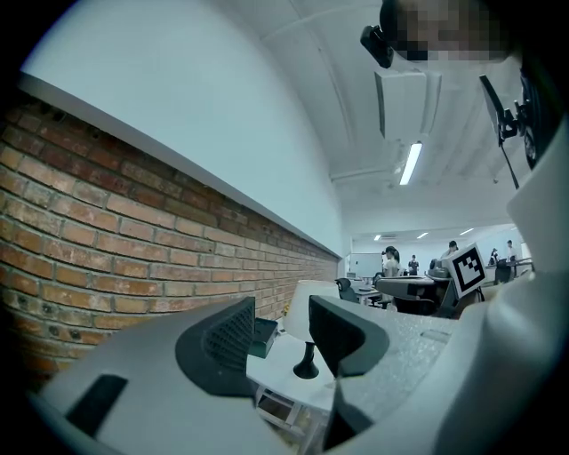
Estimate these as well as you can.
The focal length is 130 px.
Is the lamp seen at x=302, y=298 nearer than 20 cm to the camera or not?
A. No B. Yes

A

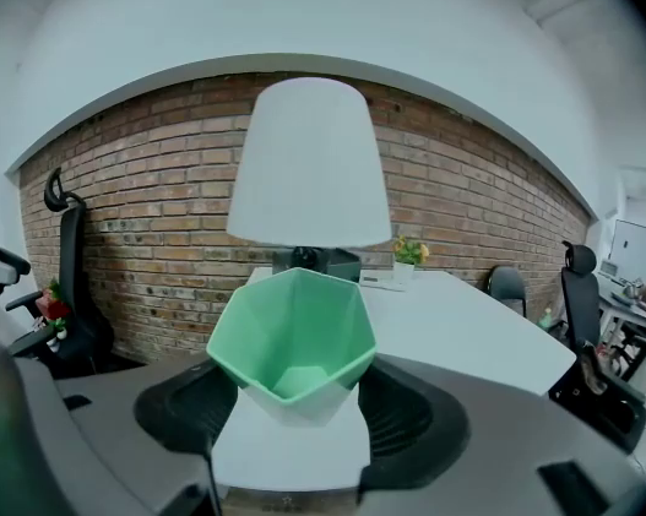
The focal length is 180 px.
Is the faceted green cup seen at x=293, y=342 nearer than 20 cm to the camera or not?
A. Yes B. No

A

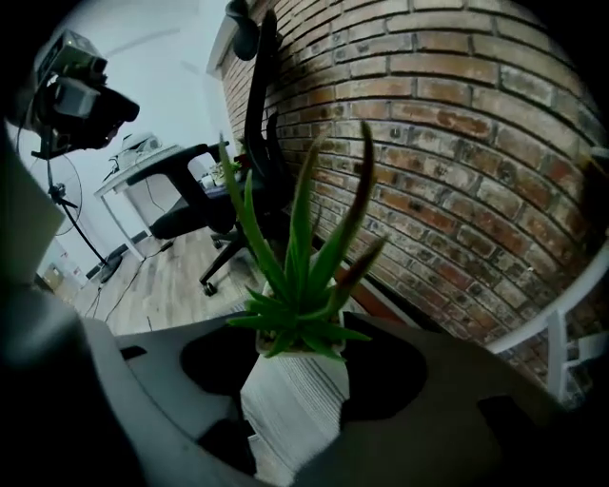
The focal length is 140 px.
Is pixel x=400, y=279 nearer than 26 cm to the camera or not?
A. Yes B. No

B

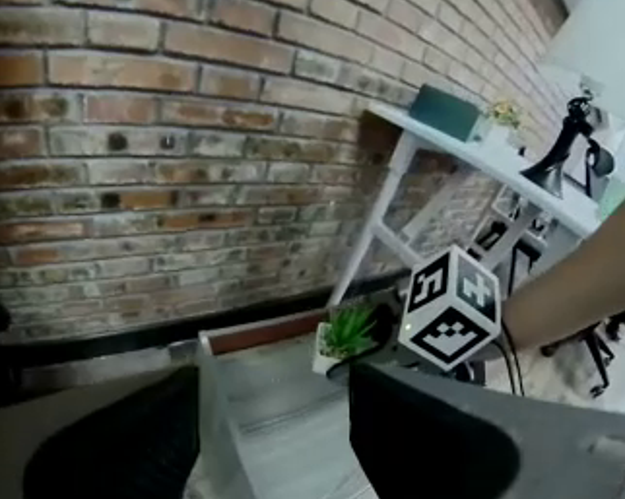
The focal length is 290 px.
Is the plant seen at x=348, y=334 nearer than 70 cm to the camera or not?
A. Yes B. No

A

